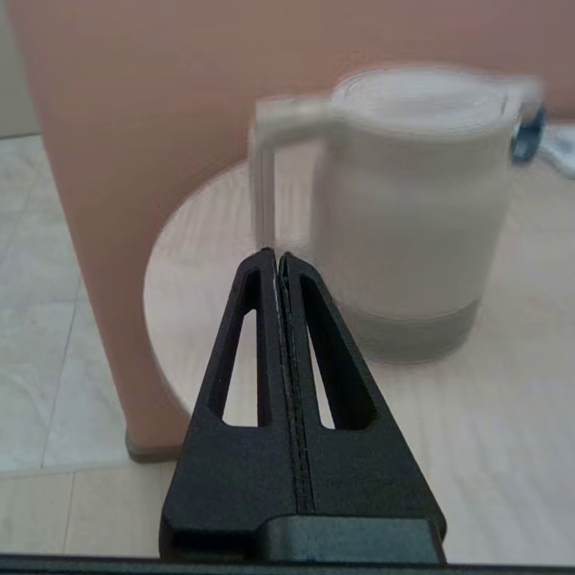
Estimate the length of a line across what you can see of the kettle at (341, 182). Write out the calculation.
Real size ≈ 17.9 cm
Edges: (249, 154), (499, 231)
Apparent size = sqrt((499 - 249)^2 + (231 - 154)^2) = 262 px
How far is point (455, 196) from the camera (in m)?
0.328
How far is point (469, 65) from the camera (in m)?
0.712
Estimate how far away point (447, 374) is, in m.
0.409
